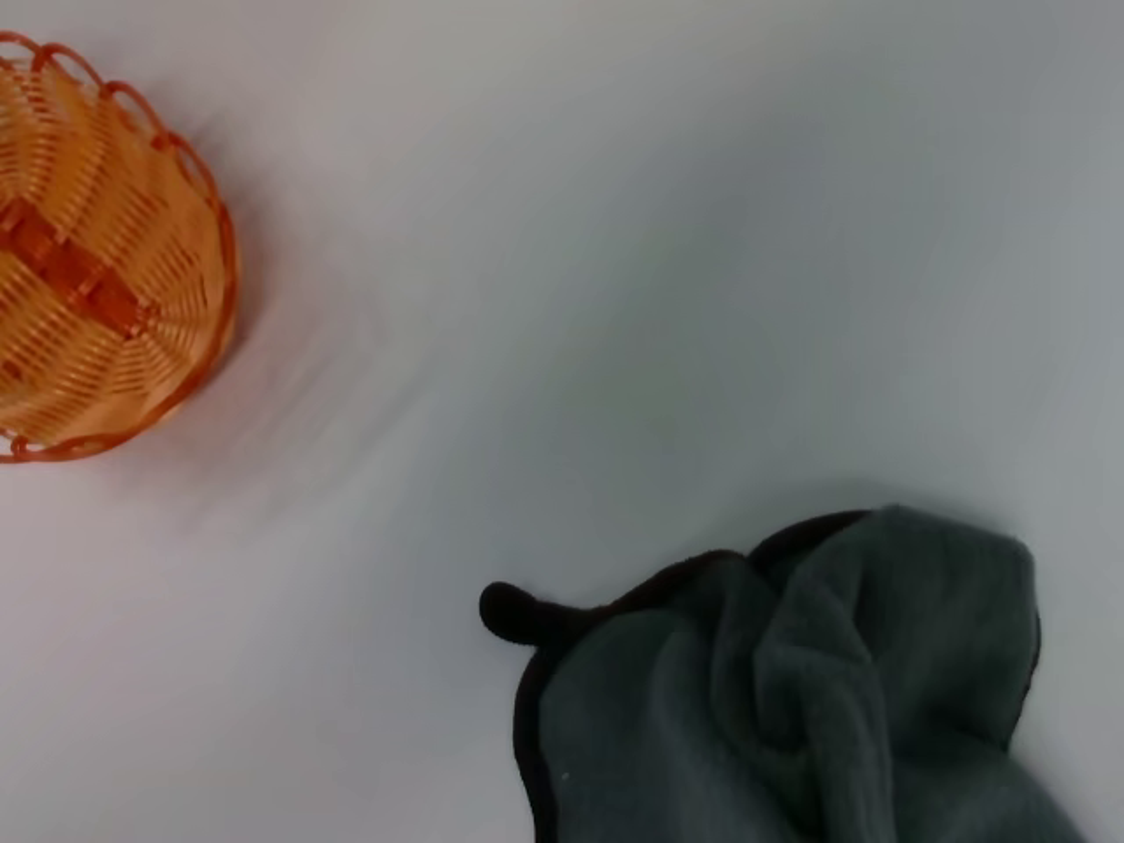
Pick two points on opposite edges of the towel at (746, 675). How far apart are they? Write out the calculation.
Real size ≈ 14.3 cm
Edge pixels: (524, 675), (1030, 675)
Size in pixels = 1030 - 524 = 506 px
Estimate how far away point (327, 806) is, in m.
0.334
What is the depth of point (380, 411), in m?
0.335
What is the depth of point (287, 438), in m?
0.336
